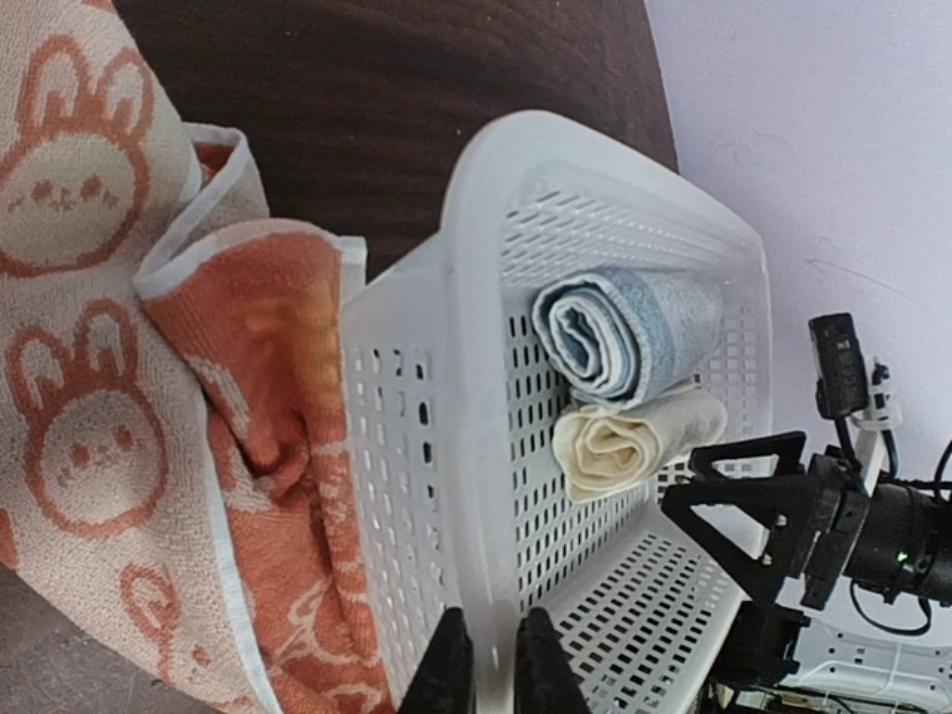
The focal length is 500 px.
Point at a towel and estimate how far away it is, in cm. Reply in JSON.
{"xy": [626, 333], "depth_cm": 24.6}
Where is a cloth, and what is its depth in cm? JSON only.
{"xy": [176, 491], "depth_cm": 11.5}
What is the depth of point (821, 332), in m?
0.215
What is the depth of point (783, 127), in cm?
45.6
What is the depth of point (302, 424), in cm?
15.8
